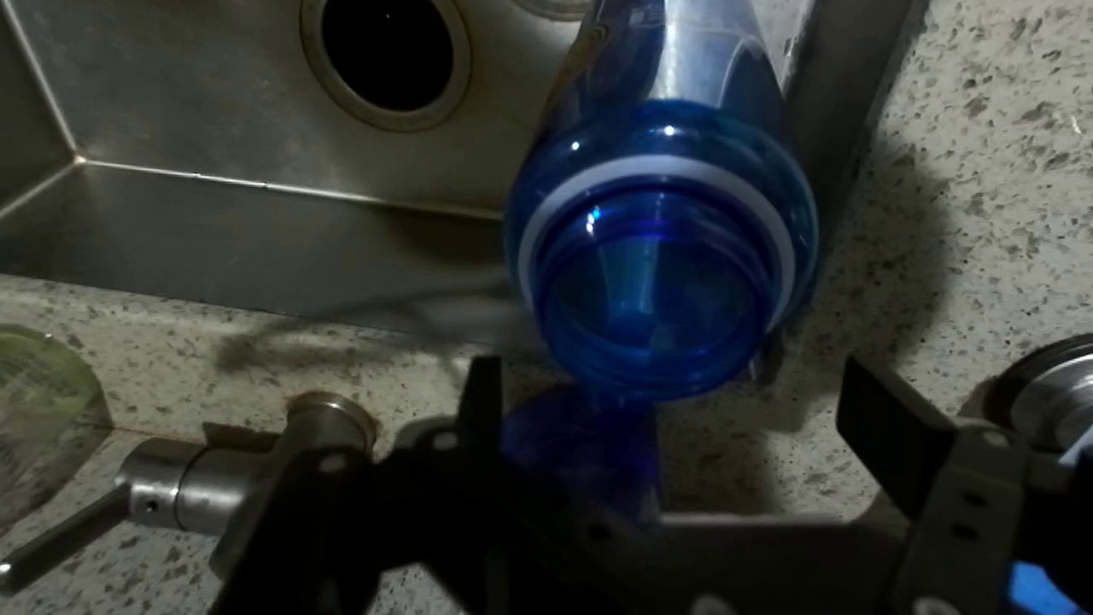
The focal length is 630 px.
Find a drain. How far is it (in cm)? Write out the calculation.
Location: (385, 45)
Edge pixels: (310, 65), (469, 65)
Size in the image = 469 − 310 = 159 px
Actual size ≈ 11.1 cm
Depth = focal length × actual size / size in the image = 630 × 11.1 / 159 = 44.0 cm
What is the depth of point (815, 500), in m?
0.396
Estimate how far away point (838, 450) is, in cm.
36.4
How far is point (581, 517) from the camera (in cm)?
8.8
